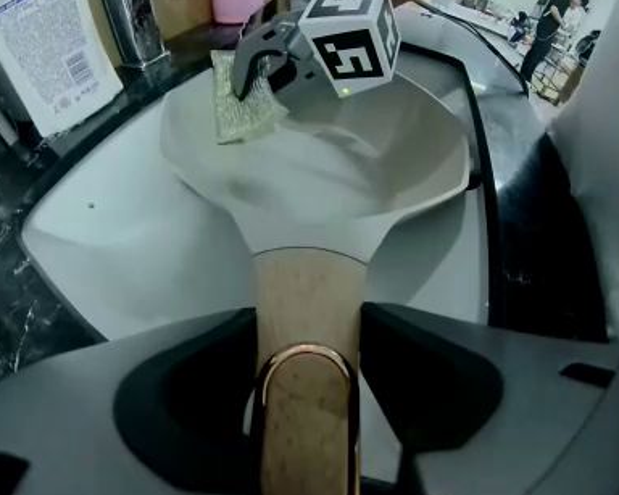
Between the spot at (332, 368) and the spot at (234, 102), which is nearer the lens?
the spot at (332, 368)
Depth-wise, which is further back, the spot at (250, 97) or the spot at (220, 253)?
the spot at (250, 97)
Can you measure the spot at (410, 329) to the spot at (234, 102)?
about 29.6 centimetres
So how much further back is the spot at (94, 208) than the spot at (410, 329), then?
about 10.6 centimetres
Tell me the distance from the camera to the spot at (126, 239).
about 17.1 centimetres
